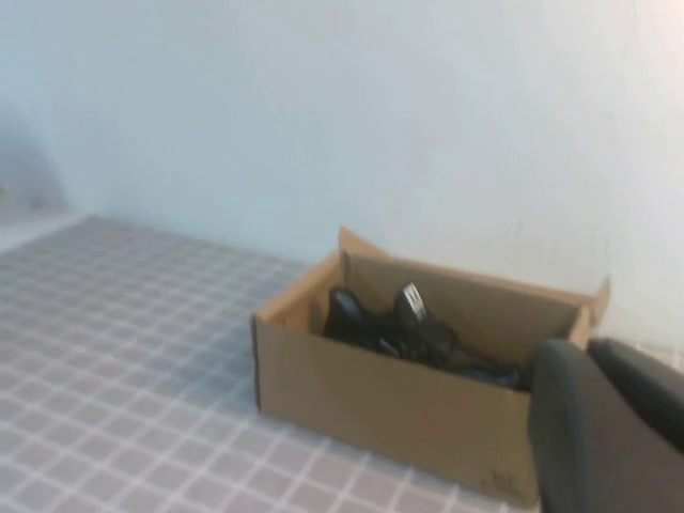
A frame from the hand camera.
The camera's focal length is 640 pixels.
In the actual world, point [170, 135] is how far from the sneaker seen at [417, 326]? (Unit: inches) Answer in JSON. Answer: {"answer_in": 24.8}
Which is the far one, point [359, 359] or point [579, 112]? Answer in JSON. Answer: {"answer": "point [579, 112]"}
Has the sneaker seen at [417, 326] got more than 10 inches of space between it and the camera? Answer in JSON. Answer: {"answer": true}
